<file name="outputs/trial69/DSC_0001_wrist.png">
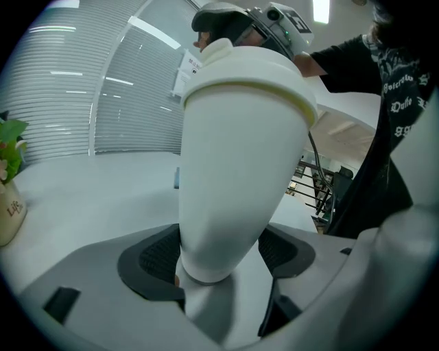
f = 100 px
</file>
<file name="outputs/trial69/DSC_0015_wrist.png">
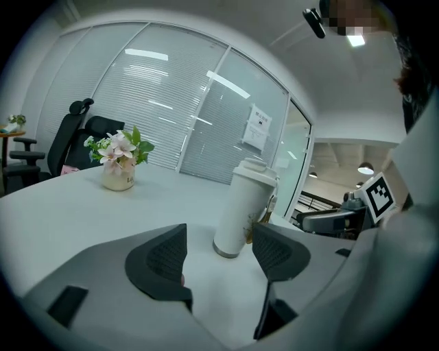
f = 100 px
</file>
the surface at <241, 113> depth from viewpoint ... 40.8 inches
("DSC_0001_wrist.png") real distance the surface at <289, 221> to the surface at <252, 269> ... 7.6 inches
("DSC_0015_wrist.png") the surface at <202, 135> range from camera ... 37.1 inches
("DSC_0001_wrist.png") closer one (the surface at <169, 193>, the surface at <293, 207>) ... The surface at <169, 193>
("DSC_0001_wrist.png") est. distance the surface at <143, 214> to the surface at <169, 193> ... 3.9 inches
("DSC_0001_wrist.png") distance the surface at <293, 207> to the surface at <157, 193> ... 17.6 inches
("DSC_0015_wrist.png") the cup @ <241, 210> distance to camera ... 6.7 inches
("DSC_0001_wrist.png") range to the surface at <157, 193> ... 9.7 inches
